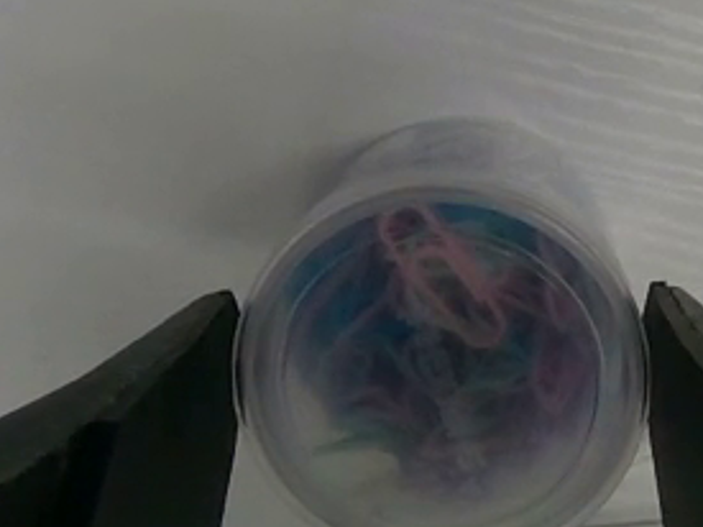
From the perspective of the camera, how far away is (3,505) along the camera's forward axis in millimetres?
79

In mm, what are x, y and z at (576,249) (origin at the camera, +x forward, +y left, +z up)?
(142, -32, 2)

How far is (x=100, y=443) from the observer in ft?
0.312

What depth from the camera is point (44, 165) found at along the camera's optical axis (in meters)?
0.197

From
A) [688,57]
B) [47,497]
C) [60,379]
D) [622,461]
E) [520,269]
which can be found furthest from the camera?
[60,379]

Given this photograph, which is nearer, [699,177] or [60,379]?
[699,177]

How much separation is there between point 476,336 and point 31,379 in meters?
0.103

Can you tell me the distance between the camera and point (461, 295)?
0.146m

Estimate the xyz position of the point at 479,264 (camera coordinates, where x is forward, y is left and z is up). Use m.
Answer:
(0.145, -0.019, 0.000)

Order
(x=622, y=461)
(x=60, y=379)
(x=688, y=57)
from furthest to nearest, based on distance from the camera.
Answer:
(x=60, y=379), (x=688, y=57), (x=622, y=461)

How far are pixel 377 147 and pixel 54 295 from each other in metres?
0.069

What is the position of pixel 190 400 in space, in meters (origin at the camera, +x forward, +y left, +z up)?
(0.106, 0.016, -0.014)

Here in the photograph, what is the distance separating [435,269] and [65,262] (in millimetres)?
87

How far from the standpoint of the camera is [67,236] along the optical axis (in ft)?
0.657

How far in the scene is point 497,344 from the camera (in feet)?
0.482

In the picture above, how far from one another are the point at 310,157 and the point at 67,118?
0.046 meters

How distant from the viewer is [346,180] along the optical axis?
187 millimetres

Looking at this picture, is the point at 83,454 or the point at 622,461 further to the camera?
the point at 622,461

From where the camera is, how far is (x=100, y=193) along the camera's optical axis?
197 mm

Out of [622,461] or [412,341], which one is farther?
[412,341]

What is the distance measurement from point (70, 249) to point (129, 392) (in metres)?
0.100

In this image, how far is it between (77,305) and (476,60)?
90mm

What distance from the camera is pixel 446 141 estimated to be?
0.600ft
